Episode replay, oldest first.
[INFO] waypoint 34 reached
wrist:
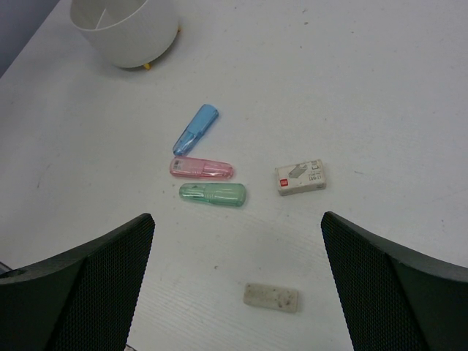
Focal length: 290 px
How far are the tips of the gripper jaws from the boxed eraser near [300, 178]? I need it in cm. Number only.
18.9
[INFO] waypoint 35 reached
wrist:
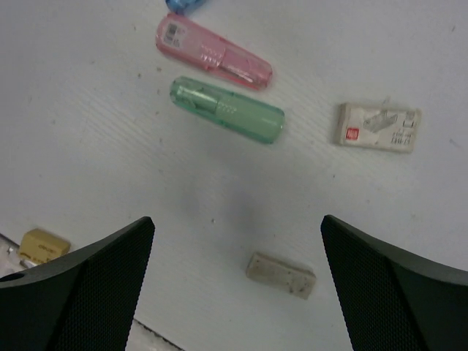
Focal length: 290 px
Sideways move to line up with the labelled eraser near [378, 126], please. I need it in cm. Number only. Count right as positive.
9.8
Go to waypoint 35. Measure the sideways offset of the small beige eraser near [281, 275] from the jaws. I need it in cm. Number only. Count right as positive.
3.5
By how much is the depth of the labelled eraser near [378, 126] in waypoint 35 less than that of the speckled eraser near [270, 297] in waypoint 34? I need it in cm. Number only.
9.0
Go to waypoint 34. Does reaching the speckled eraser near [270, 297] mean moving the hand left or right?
right
